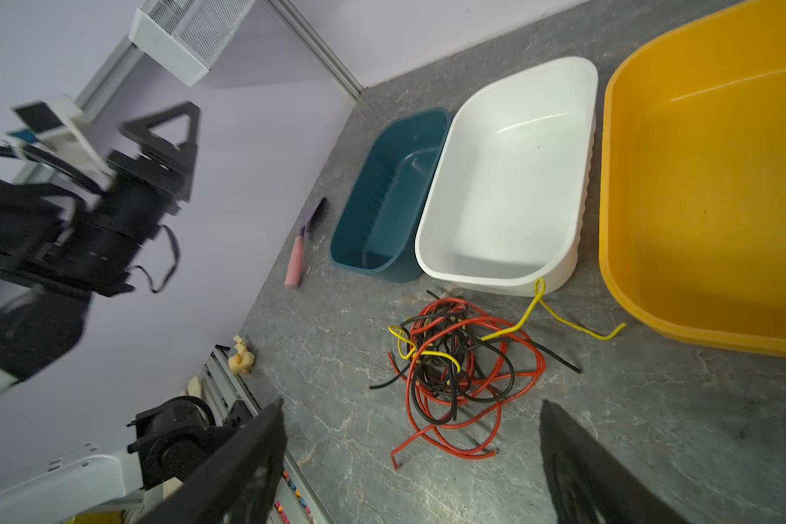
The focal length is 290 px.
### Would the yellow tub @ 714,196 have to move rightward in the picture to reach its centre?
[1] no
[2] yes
1

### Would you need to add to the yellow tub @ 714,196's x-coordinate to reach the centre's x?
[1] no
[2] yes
1

